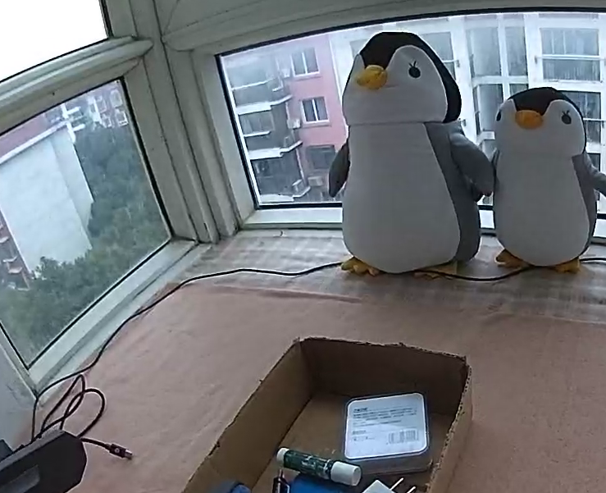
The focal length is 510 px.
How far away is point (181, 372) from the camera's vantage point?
581 mm

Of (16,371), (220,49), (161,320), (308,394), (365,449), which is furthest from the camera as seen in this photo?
(220,49)

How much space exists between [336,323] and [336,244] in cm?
20.7

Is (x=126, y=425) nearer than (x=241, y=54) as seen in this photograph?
Yes

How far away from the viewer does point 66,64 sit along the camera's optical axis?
0.65m

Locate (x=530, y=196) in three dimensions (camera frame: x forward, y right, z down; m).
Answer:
(0.526, 0.248, -0.063)

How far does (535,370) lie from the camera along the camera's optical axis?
0.42 meters

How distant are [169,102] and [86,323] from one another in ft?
1.20

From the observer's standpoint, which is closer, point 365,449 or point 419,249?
point 365,449

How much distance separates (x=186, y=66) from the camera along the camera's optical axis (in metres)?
0.78

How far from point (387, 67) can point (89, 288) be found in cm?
54.1

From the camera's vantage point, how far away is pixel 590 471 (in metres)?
0.31

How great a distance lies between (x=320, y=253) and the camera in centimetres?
75.0

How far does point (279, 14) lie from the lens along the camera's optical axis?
2.119 feet

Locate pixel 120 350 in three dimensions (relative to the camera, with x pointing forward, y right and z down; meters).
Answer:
(0.669, -0.261, 0.131)

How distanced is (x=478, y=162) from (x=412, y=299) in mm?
179

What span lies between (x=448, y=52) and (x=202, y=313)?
473mm

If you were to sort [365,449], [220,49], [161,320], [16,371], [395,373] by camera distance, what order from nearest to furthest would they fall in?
1. [365,449]
2. [395,373]
3. [16,371]
4. [161,320]
5. [220,49]

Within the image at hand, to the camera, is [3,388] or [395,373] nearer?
[395,373]

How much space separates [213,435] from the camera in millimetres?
470

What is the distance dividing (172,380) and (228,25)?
1.605ft

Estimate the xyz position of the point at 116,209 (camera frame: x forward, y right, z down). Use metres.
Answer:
(0.800, -0.311, -0.070)

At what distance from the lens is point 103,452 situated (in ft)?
1.62
